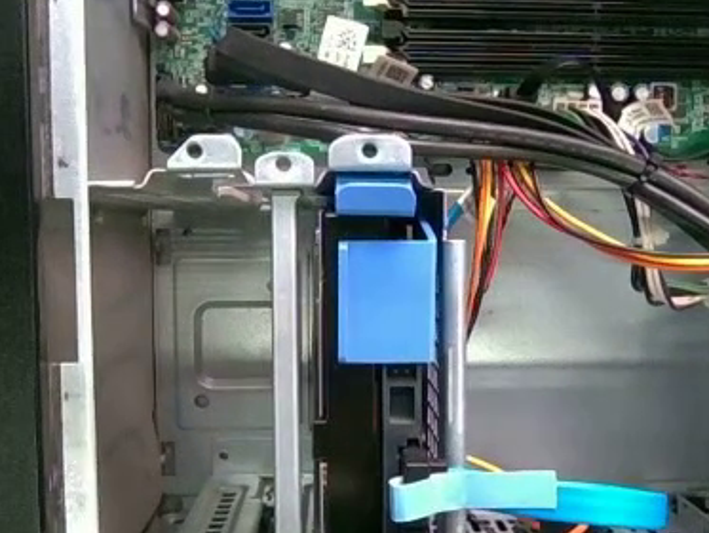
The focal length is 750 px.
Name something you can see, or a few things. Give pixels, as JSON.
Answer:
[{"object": "blue flat cable", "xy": [533, 495]}]

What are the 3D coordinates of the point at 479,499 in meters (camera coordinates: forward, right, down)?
(0.154, 0.026, 0.048)

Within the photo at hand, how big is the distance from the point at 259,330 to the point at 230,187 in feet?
0.440

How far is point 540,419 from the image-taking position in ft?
1.060

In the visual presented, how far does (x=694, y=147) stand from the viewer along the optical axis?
30.3cm

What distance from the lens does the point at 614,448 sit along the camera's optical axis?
1.064 ft

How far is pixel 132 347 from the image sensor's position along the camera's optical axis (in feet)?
0.905

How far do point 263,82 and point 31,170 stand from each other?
0.369ft

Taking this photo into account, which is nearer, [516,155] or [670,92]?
[516,155]

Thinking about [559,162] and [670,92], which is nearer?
[559,162]

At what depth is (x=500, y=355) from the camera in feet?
1.055

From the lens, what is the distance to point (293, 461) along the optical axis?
163 millimetres

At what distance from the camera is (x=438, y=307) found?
171mm

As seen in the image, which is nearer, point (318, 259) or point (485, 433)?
point (318, 259)

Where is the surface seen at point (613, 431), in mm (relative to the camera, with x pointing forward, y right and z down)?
(324, 114, 72)

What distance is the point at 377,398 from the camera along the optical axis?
0.165 metres

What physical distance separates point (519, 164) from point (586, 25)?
0.089 meters

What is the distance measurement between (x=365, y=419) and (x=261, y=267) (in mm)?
159
